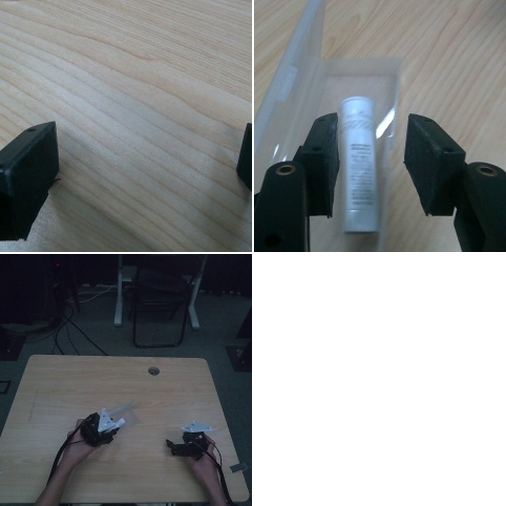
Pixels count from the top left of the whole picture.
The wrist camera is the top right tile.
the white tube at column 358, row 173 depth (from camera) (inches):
5
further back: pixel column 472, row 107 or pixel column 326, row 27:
pixel column 326, row 27
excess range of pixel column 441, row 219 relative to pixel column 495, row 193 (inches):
3
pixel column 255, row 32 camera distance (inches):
10
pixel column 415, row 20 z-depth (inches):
9
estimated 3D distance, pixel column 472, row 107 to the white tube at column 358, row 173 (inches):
4
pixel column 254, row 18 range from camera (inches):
11
